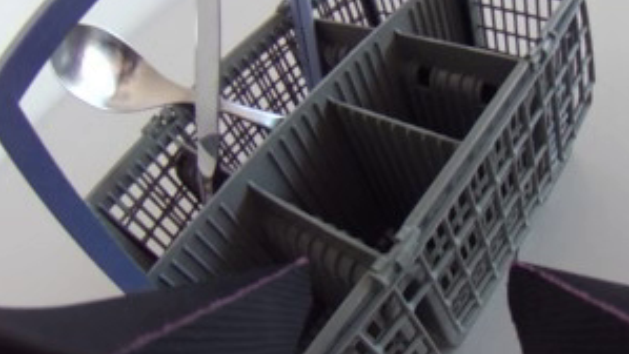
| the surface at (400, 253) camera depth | 5.2 in. |
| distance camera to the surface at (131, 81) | 8.6 in. |
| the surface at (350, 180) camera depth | 8.7 in. |
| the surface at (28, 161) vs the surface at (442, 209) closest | The surface at (28, 161). |
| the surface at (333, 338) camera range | 5.0 in. |
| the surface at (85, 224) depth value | 5.3 in. |
